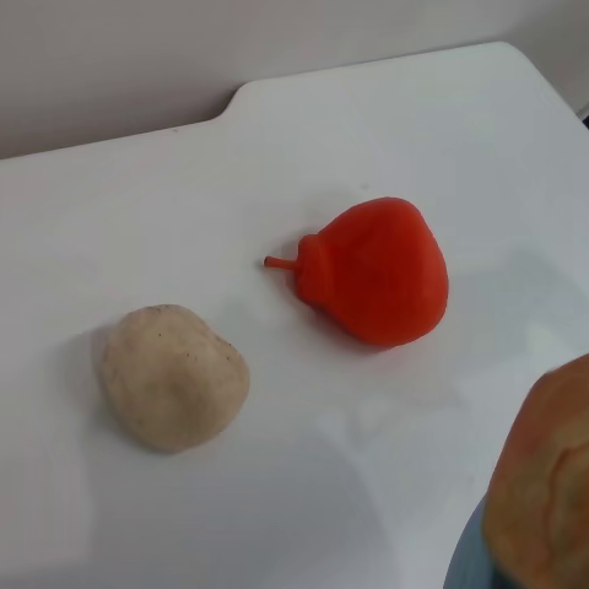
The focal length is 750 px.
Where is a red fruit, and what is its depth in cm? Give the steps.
Location: (382, 271)
Edge pixels: (332, 221), (404, 344)
Span in the image = √((404 − 332)² + (344 − 221)²) = 143 px
Actual span ≈ 8.0 cm
Distance from the camera = focal length × actual span ÷ span in the image = 750 × 8.0 ÷ 143 = 42.0 cm
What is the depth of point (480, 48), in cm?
70.3
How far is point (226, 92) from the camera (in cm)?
49.4
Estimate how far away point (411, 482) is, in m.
0.388
